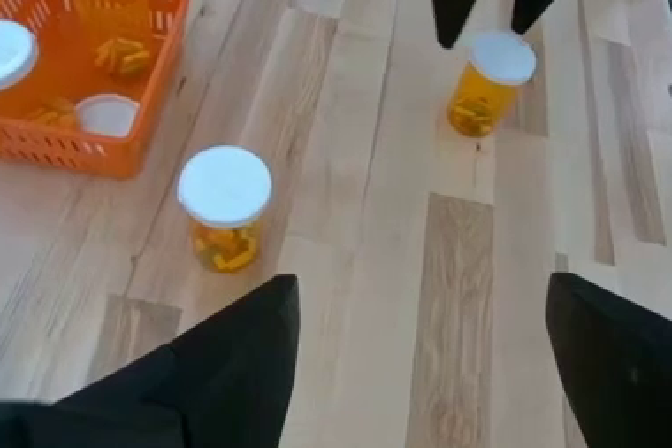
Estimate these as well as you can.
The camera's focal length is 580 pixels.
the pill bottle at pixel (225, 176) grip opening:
39 mm
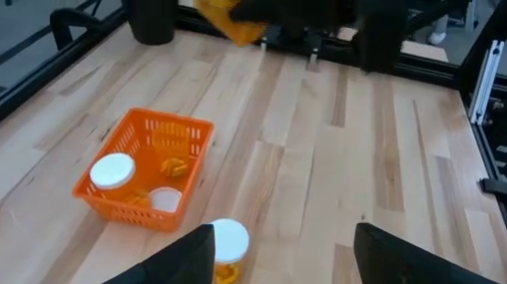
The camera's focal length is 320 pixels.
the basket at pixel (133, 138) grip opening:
116 mm
